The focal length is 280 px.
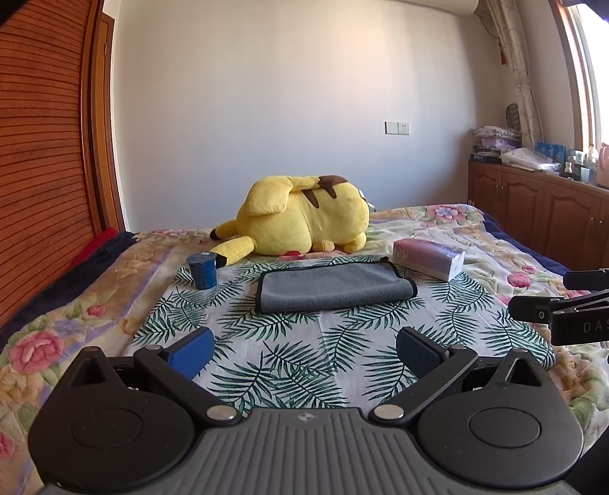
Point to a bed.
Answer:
[50,335]

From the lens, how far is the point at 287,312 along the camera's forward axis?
1.582 ft

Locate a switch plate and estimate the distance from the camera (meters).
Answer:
(394,128), 1.646 meters

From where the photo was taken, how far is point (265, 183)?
75.7 cm

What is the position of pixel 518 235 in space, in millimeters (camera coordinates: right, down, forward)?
(1244, -170, 1337)

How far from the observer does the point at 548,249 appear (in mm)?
1086

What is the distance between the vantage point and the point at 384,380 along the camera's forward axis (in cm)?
32.1

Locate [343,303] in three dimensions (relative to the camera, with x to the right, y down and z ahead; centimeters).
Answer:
(6.1, 6.9, 48.9)

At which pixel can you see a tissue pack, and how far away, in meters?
(428, 257), 0.581 meters

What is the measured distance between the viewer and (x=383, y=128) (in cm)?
164.4

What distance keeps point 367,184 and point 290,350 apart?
5.211 feet

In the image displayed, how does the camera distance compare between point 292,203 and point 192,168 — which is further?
point 192,168

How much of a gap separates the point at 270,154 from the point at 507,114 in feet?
5.998

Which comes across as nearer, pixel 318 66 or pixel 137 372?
pixel 137 372

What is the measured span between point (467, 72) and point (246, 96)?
1.596m

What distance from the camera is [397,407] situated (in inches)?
2.40

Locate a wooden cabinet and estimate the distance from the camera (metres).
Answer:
[533,205], 1.169 metres

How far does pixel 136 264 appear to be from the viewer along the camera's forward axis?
2.244ft

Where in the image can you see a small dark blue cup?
[202,270]

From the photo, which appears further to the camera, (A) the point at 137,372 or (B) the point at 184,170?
(B) the point at 184,170

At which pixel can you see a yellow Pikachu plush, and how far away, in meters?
[300,214], 0.777 meters

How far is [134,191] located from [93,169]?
3.540ft

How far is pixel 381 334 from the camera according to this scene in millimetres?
412
